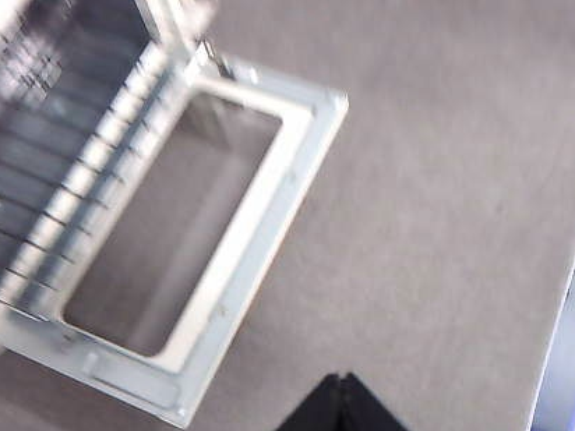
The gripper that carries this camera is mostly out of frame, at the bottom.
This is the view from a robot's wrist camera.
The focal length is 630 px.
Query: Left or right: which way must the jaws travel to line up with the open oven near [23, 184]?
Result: left
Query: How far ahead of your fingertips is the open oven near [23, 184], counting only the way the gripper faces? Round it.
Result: 34 cm
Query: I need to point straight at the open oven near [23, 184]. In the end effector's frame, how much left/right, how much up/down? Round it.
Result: left 23 cm / down 3 cm
